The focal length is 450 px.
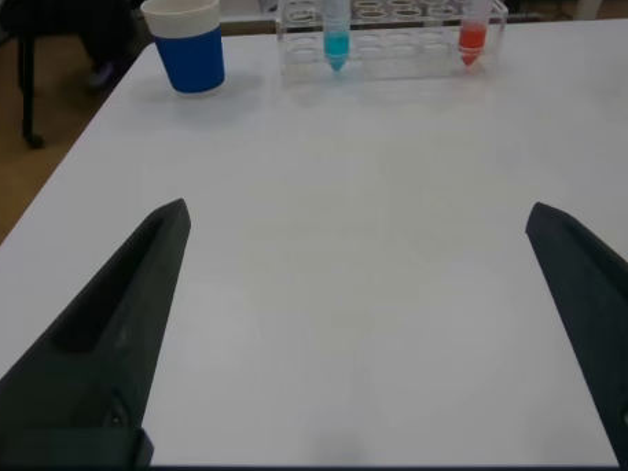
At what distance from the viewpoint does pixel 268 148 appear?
0.41 meters

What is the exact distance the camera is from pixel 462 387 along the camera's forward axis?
232mm

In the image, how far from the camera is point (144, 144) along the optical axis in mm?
421

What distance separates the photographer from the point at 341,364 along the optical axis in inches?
9.65

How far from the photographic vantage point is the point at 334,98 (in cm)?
47.0

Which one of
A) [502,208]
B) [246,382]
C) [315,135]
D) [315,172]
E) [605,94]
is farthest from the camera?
[605,94]

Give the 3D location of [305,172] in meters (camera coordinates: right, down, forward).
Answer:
(-0.006, -0.053, 0.375)

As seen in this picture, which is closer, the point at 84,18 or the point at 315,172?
the point at 315,172

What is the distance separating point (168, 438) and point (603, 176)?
366 mm

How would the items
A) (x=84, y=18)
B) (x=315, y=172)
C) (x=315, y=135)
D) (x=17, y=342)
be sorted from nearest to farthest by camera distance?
(x=17, y=342) < (x=315, y=172) < (x=315, y=135) < (x=84, y=18)

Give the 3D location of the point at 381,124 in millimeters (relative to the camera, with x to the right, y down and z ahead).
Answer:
(65, -107, 426)

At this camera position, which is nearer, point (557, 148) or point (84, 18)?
point (557, 148)

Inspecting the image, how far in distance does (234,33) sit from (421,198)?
1942 millimetres

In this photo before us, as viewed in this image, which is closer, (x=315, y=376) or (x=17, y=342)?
(x=315, y=376)

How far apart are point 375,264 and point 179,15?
12.00 inches

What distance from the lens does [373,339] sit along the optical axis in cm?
25.6

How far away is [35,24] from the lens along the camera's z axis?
4.954 feet

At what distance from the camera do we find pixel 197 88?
478 millimetres

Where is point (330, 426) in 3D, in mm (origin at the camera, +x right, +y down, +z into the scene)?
(8, 95, 222)

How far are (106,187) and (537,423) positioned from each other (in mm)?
352

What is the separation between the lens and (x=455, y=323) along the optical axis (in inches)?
10.24

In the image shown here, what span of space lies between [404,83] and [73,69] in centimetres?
245.5

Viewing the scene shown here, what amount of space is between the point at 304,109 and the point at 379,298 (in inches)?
9.92
